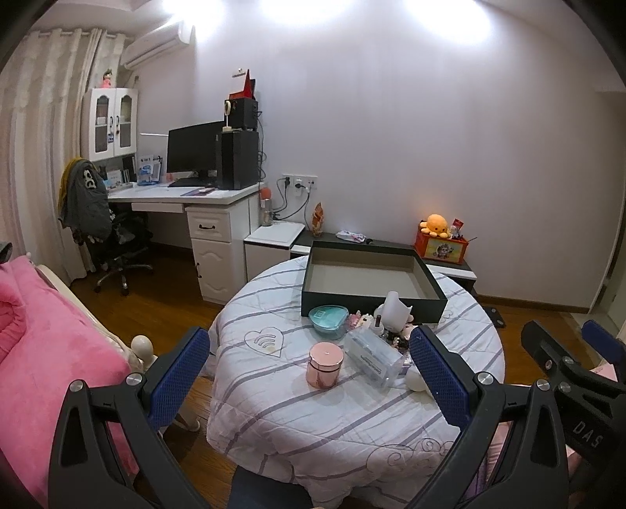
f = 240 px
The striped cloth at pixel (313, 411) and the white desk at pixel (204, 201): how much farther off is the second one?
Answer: The white desk at pixel (204, 201) is 96 centimeters farther back.
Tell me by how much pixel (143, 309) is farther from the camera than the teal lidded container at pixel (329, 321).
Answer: It's 98 centimeters farther away.
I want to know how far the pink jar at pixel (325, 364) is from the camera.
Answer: Depth: 28 centimeters.
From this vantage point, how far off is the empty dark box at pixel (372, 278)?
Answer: About 57 centimeters.
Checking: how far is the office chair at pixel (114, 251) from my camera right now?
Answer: Its depth is about 139 centimeters.
